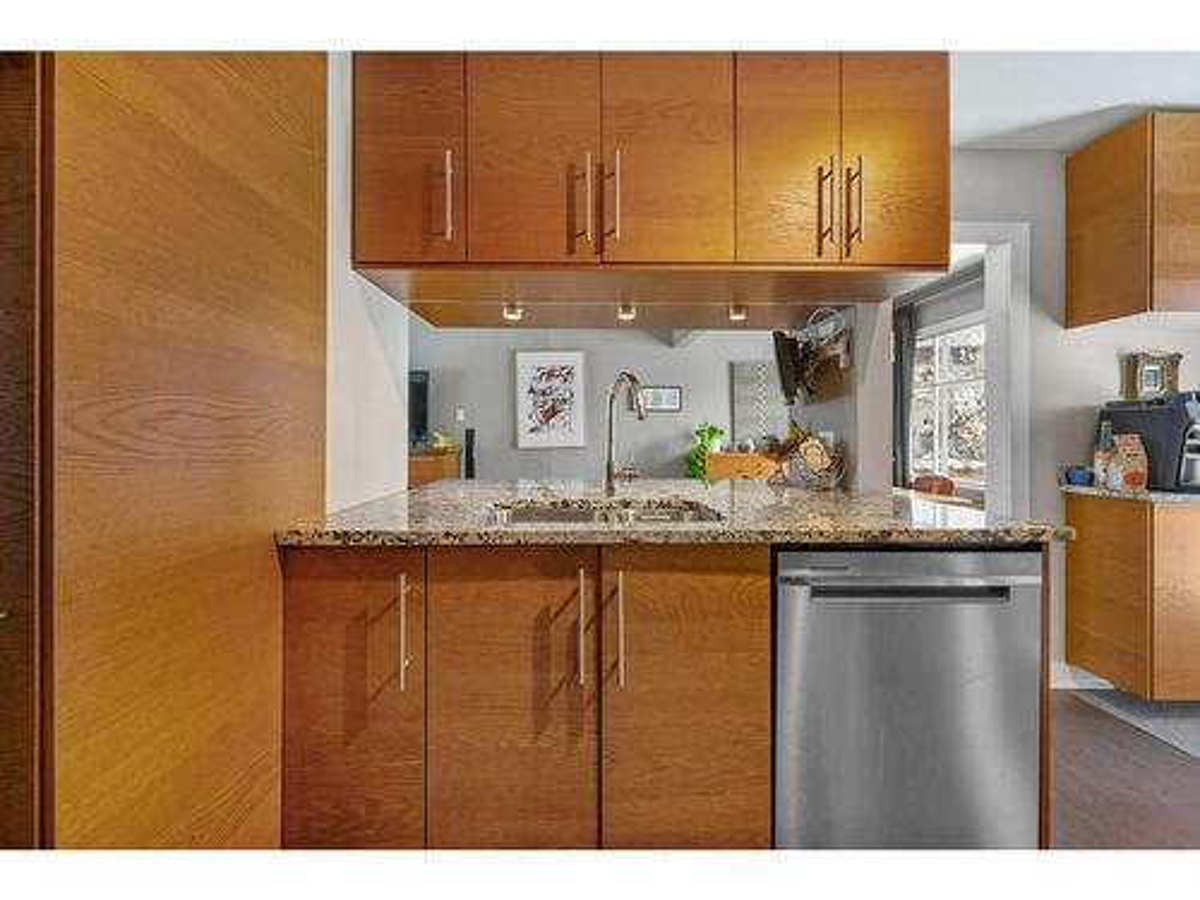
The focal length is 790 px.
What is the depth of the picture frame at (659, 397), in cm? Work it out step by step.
Edge pixels: (628, 398), (683, 398)
True size ≈ 34.1 cm
Apparent size = 683 - 628 = 55 px
Distance = focal length × true size / apparent size = 790 × 34.1 / 55 = 489.8 cm
